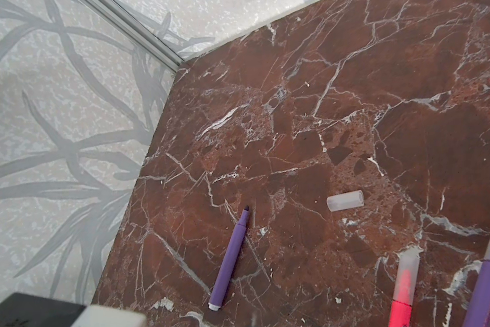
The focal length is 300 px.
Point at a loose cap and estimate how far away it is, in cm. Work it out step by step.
Location: (344, 200)
Edge pixels: (327, 205), (363, 197)
Span in pixels = √((363 − 327)² + (205 − 197)²) = 37 px
Actual span ≈ 3.8 cm
Distance = focal length × actual span ÷ span in pixels = 300 × 3.8 ÷ 37 = 30.8 cm
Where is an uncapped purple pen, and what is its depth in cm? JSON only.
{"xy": [228, 263], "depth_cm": 37.4}
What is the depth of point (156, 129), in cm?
66.7
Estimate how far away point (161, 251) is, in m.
0.485
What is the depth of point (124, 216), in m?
0.601
